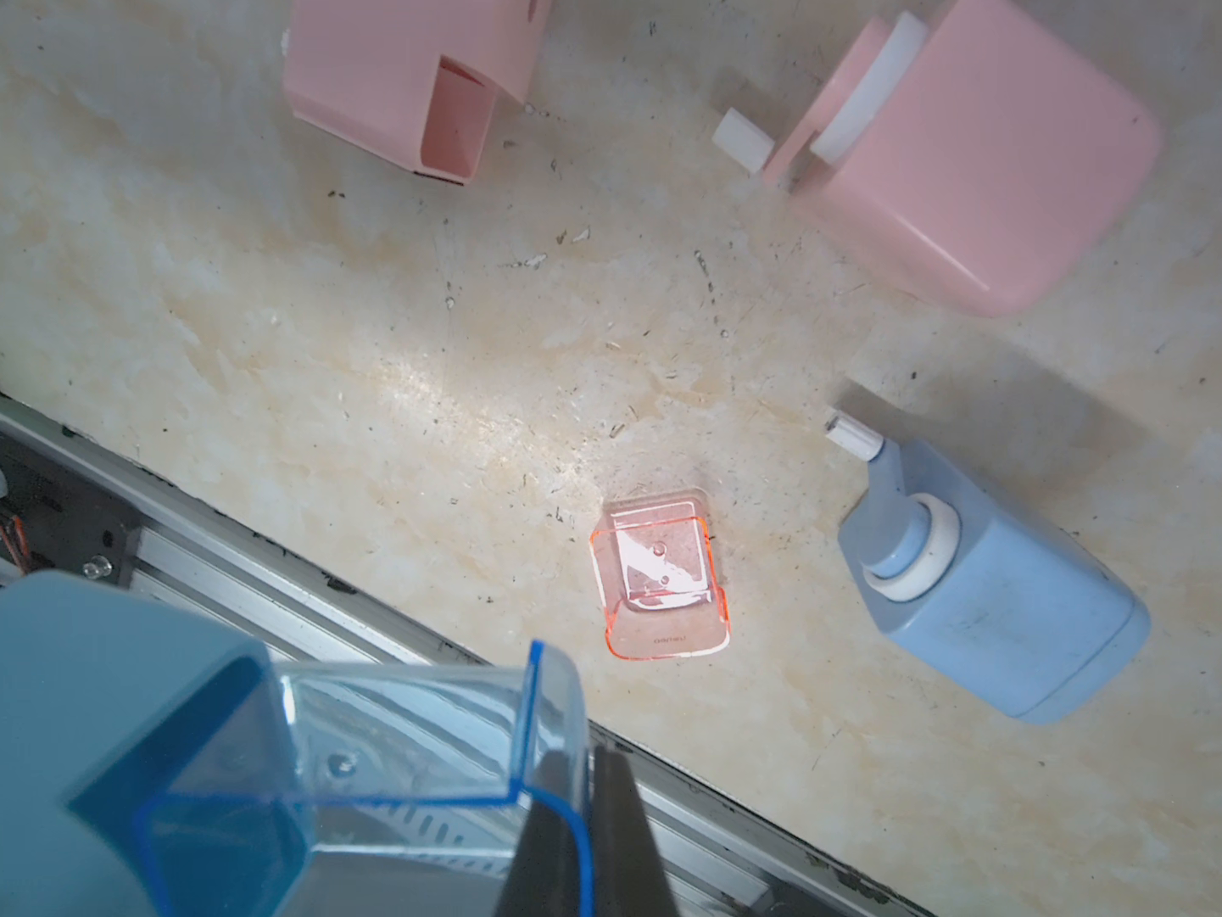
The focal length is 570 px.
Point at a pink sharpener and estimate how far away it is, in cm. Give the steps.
Position in the image: (982, 147)
Endpoints: (842, 59), (1087, 248)
Size in pixels = √((1087 - 842)² + (248 - 59)²) = 309 px
Real size ≈ 7.6 cm
Distance from the camera = focal length · real size / size in pixels = 570 · 7.6 / 309 = 14.0 cm
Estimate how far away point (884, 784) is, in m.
0.301
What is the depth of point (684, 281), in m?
0.233
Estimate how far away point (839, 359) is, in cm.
23.3
